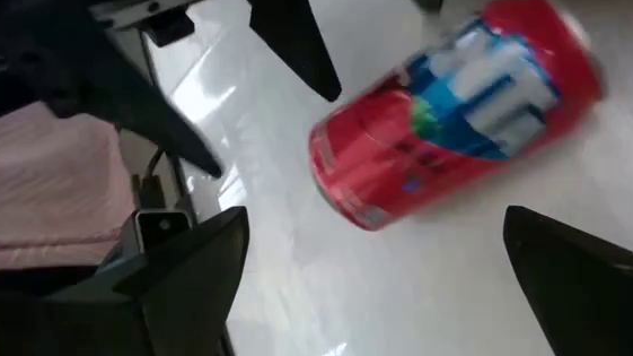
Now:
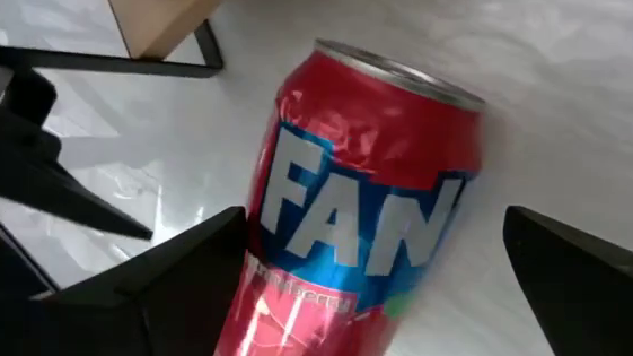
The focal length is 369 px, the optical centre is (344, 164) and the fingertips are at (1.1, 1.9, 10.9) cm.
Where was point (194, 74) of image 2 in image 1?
[418, 2]
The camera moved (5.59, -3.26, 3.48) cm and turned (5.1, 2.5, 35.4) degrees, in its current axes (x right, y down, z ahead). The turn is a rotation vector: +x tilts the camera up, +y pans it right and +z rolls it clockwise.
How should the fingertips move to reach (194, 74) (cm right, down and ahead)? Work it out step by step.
Same point in image 1: (418, 2)
Lens distortion: small
With the camera's turn undone = (418, 2) rotated by (-5.1, -2.5, -35.4) degrees = (307, 31)
Parallax in x = 307 - 194 = 113 px
Pixels from centre = 307 - 344 = -37 px
Depth = (focal length * move right - pixels from centre * move ahead) / parallax = (369 * 5.59 - (-37) * 3.48) / 113 = (2062.71 - (-128.76)) / 113 = 2191.47 / 113 = 19.4 cm
Right of the camera = (x - centre x) * depth / focal length = (194 - 344) * 19.4 / 369 = -7.9 cm
Down from the camera = (y - centre y) * depth / focal length = (74 - 164) * 19.4 / 369 = -4.7 cm
From the fingertips = (right, down, depth) - fingertips = (-7.9, -4.7, 19.4) - (1.1, 1.9, 10.9) = (-9.0, -6.6, 8.5) cm
If I closed now, would that point be between the fingertips? no
